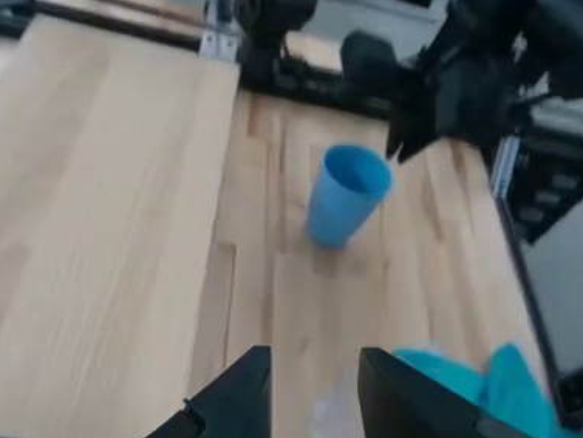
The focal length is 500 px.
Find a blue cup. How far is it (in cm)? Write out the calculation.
Pixel: (348, 195)
Edge pixels: (330, 249), (365, 148)
Span in the image = √((365 − 330)² + (249 − 148)²) = 107 px
Actual span ≈ 11.8 cm
Depth = focal length × actual span / span in the image = 500 × 11.8 / 107 = 55.1 cm
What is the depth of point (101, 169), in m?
0.374
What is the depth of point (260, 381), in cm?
8.7
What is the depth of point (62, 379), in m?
0.284
